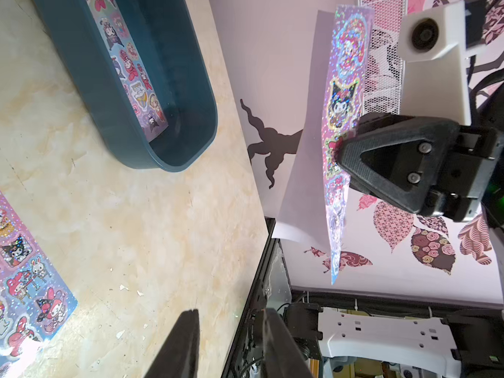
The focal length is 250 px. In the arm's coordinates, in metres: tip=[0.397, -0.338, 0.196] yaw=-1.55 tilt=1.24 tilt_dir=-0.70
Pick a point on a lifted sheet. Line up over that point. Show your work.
Lifted sheet: pixel (342, 86)
Where the gripper would land: (5, 301)
Offset right in the image ≈ 0.049 m
Offset up in the image ≈ 0.118 m
Image right, in the arm's axes = (cos(yaw), sin(yaw)) = (cos(-1.55), sin(-1.55)) = (0.021, -1.000)
Image up, in the arm's axes = (-sin(yaw), cos(yaw)) = (1.000, 0.021)
Move = offset right × image right + offset up × image up = 0.049 × (0.021, -1.000) + 0.118 × (1.000, 0.021) = (0.119, -0.047) m
Target = tip + move = (0.397, -0.338) + (0.119, -0.047) = (0.516, -0.385) m
Length of the move = √(0.119² + (-0.047)²) = 0.128 m
Lined up to begin with (within 0.02 m)? 0.128 ≥ 0.02, so no
